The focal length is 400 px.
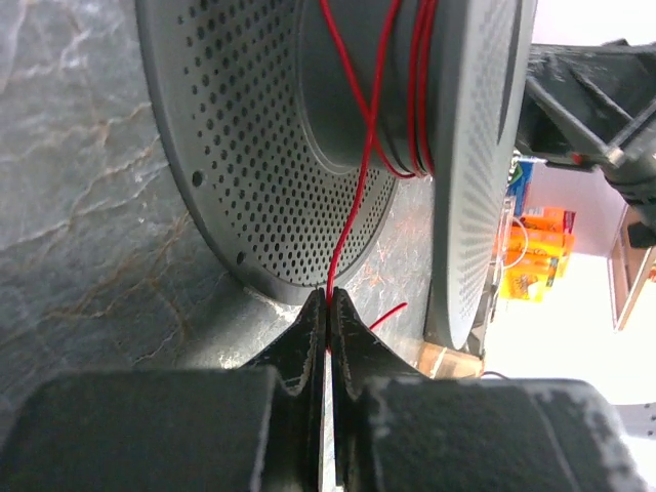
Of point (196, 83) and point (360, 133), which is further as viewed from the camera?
point (360, 133)

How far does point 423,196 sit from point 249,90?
0.798ft

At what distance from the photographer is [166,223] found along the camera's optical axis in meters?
0.098

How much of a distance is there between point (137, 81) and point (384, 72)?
72mm

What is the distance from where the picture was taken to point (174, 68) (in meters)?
0.093

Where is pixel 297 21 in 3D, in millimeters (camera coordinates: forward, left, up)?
(132, 12, 75)

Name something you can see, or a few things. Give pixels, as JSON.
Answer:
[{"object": "thin red wire", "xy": [357, 195]}]

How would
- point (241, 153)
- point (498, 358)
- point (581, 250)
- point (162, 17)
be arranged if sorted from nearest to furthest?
point (162, 17), point (241, 153), point (581, 250), point (498, 358)

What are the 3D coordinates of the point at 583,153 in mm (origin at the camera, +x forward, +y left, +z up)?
(244, -153, 58)

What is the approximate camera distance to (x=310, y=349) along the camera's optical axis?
0.091 meters

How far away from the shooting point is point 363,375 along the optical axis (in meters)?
0.075

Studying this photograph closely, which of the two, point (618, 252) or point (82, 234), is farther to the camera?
point (618, 252)

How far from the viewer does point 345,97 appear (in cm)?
13.7

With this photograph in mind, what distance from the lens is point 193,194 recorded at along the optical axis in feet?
0.339

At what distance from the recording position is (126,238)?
0.291ft

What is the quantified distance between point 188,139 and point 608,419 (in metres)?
0.098

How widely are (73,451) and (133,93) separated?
0.251 ft

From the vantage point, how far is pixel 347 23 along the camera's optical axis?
4.98 inches
